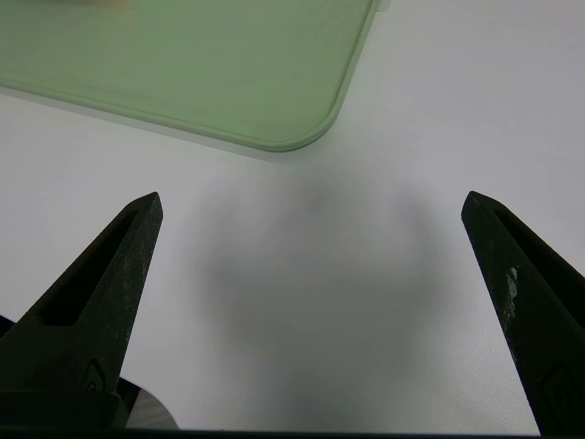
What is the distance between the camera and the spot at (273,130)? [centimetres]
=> 22.8 cm
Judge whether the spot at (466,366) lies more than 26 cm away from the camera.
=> no
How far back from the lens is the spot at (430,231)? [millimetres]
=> 197 mm
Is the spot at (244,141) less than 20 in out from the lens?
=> yes
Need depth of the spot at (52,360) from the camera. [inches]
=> 2.5 in
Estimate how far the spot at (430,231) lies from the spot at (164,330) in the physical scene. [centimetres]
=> 14.7 cm
